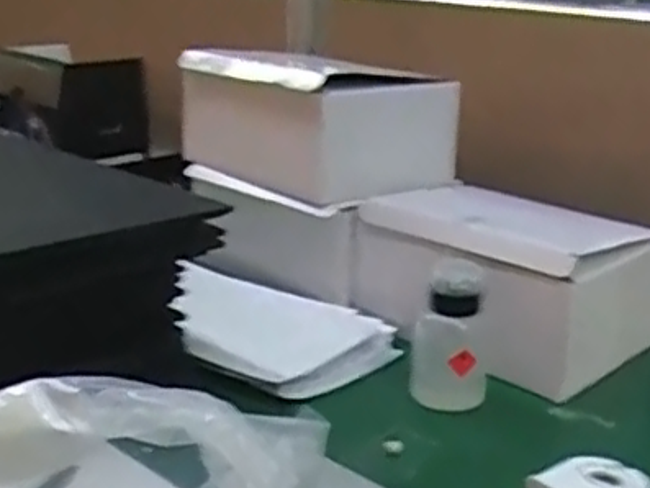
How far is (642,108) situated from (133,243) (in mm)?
1993

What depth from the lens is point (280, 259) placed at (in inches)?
36.23

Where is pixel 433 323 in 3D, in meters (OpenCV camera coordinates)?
(0.088, 0.065, 0.748)

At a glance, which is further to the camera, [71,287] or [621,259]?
[621,259]

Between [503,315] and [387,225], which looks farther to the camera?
[387,225]

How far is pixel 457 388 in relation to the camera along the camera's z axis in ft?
2.471

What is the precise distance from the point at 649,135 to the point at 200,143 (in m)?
1.710

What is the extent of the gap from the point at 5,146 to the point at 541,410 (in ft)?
1.947

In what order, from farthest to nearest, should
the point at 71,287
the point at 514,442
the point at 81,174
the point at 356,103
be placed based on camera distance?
1. the point at 81,174
2. the point at 356,103
3. the point at 514,442
4. the point at 71,287

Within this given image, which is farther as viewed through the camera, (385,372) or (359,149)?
(359,149)

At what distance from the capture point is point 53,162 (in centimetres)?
95.8

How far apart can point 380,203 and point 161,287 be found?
236 millimetres

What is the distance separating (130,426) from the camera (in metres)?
0.469

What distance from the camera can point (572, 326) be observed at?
30.19 inches

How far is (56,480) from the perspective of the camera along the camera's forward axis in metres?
0.629

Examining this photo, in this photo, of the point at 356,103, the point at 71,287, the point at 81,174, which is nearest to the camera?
the point at 71,287

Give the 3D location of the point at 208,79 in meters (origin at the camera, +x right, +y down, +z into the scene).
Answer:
(-0.123, -0.175, 0.981)

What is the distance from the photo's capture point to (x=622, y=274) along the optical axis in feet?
2.614

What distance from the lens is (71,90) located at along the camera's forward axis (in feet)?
4.168

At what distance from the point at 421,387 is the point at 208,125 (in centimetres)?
42.4

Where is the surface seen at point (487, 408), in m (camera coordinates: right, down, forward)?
(0.134, 0.136, 0.758)

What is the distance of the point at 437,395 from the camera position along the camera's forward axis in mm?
756

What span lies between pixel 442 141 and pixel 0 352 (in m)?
0.509
